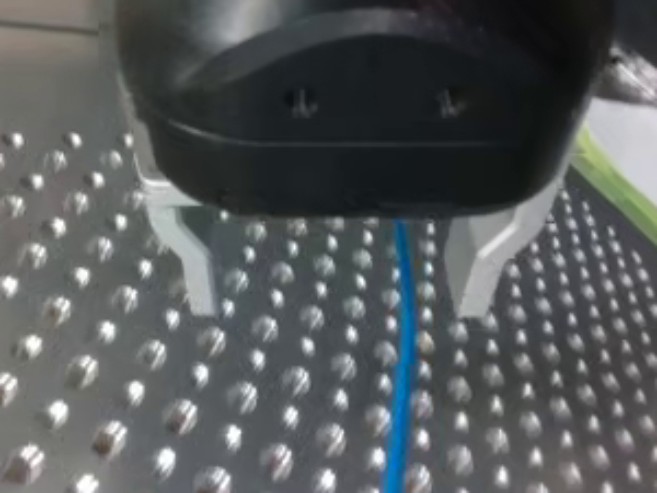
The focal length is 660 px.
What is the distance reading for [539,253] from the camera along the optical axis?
1.074ft

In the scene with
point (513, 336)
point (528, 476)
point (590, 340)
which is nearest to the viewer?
point (528, 476)

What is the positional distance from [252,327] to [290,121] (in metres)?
0.133

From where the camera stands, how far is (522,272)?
30.6 centimetres

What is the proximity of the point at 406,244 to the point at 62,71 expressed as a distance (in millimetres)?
152

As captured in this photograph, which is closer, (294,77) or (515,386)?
(294,77)

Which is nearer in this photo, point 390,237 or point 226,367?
point 226,367

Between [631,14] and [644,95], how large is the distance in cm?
12.2

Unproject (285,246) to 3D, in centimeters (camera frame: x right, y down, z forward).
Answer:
(-1.6, 0.0, 24.1)

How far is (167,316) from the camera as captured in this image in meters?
0.193

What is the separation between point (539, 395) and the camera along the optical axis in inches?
9.78

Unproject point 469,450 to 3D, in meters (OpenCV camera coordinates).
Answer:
(0.044, 0.064, 0.212)

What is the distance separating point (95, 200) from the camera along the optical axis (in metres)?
0.213

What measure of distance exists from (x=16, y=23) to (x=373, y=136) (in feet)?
0.770

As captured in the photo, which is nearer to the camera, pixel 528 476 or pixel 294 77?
pixel 294 77

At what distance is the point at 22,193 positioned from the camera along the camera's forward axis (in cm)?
20.1

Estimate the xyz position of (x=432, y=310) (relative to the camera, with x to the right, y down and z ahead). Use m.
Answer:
(0.039, 0.024, 0.255)

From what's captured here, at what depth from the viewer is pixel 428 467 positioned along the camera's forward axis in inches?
7.83

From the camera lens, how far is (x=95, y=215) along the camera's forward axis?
8.19 inches

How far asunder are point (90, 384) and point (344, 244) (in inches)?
4.72

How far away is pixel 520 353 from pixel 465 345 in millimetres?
27

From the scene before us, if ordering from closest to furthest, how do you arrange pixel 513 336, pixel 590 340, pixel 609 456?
1. pixel 609 456
2. pixel 513 336
3. pixel 590 340

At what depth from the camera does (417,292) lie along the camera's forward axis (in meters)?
0.258
